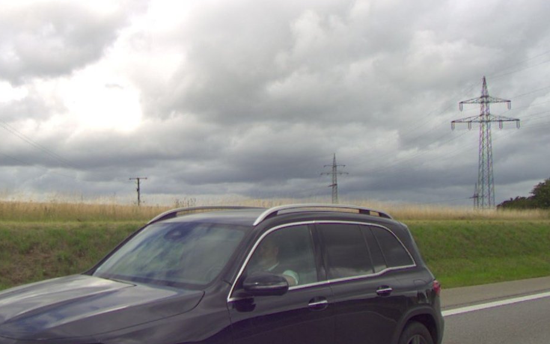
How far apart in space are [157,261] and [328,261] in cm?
145

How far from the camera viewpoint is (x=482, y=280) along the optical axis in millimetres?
18905

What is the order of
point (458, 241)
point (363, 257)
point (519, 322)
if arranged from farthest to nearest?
point (458, 241)
point (519, 322)
point (363, 257)

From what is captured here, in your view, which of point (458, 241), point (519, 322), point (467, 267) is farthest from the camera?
point (458, 241)

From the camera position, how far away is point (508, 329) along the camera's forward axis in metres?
9.47

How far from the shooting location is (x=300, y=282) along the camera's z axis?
160 inches

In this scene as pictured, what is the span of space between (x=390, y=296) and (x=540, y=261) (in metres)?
25.7

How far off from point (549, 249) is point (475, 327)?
80.1 ft

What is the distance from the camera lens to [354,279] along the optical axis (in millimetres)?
4713

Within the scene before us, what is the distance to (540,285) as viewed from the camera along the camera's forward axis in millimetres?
16940

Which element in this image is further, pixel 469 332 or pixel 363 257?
pixel 469 332

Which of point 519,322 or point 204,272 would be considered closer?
point 204,272

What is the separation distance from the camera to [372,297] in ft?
16.2

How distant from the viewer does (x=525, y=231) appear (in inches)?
1267

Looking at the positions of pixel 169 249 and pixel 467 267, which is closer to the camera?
pixel 169 249

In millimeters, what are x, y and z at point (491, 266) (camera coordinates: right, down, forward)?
(7824, 3442, 23829)

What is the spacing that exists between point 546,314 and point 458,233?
621 inches

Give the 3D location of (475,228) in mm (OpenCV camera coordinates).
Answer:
(8649, 2490, 28609)

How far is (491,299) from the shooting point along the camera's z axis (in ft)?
44.1

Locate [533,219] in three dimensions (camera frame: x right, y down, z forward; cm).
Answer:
(1389, 267, 3623)

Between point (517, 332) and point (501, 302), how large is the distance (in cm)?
368

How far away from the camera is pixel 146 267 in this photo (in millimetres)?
5101

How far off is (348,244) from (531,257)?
2626 centimetres
